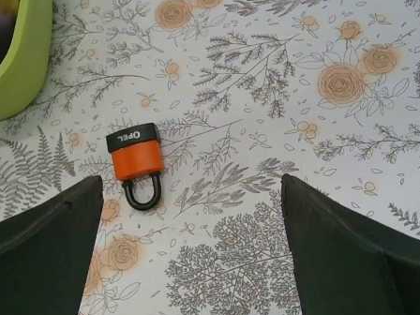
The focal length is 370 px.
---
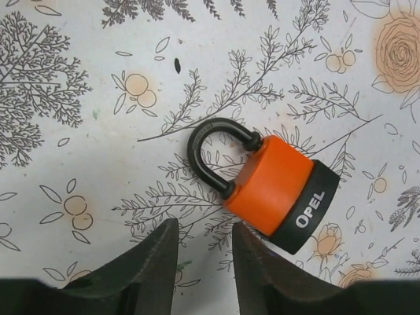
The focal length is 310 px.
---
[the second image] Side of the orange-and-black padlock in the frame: right.
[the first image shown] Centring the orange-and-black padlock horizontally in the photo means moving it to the right.
